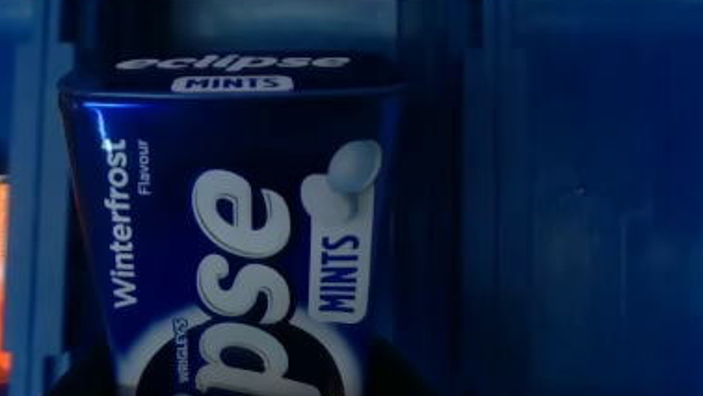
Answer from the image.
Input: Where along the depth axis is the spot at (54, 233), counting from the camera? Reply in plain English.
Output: From where the picture was taken, the spot at (54, 233) is about 12.9 cm away.
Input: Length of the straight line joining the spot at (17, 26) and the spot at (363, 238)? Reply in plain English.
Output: The direct distance between the spot at (17, 26) and the spot at (363, 238) works out to 19.3 cm.
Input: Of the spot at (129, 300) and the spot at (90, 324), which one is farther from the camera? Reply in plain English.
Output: As for the spot at (90, 324) and the spot at (129, 300), the farther away is the spot at (90, 324).
